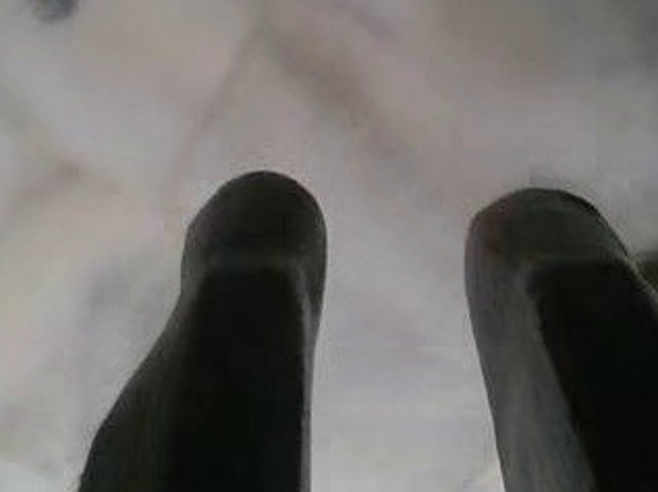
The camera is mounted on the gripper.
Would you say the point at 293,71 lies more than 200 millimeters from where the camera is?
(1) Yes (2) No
1
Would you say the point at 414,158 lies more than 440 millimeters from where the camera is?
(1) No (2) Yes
2
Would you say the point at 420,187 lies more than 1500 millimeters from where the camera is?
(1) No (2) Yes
1
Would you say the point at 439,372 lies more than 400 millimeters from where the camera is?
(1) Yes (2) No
1
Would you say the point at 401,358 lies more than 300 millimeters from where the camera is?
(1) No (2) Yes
2
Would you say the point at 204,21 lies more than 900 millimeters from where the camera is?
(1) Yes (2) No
2
